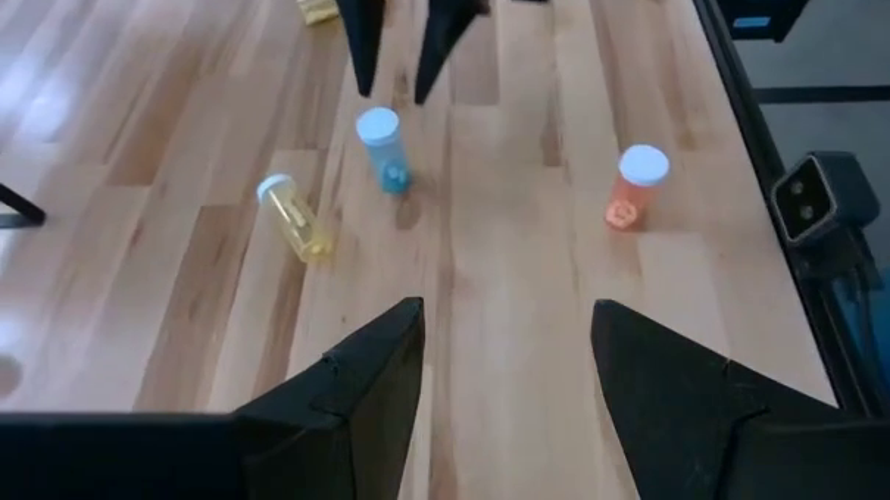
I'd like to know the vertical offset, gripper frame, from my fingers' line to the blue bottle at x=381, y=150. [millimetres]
up 5
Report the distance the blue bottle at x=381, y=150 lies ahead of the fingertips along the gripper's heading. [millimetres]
205
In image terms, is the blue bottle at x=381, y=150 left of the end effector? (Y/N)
Y
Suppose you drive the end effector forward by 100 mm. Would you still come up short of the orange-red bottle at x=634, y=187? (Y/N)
Y
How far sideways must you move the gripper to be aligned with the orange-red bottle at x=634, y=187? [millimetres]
right 82
